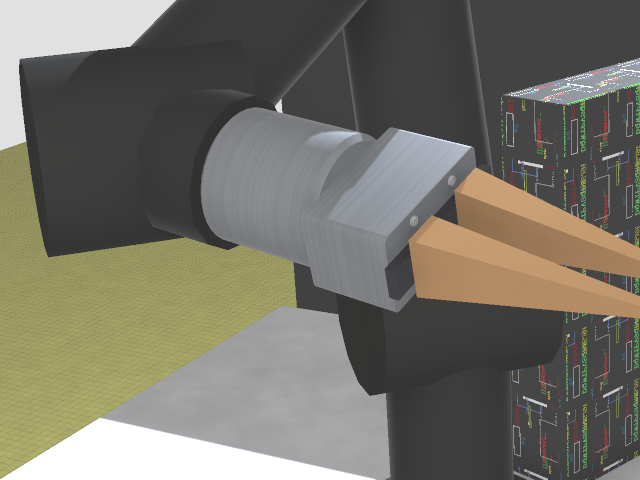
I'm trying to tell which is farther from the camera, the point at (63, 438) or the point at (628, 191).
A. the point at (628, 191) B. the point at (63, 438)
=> B
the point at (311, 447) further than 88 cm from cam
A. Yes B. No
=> A
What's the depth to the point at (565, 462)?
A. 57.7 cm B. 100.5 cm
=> B
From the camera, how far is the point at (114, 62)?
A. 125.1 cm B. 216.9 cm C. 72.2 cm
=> C
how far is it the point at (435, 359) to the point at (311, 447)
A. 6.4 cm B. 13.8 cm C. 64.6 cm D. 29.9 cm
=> D
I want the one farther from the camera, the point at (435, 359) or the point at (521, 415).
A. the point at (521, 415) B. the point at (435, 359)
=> A
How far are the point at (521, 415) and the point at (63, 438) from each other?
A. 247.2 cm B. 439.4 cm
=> A
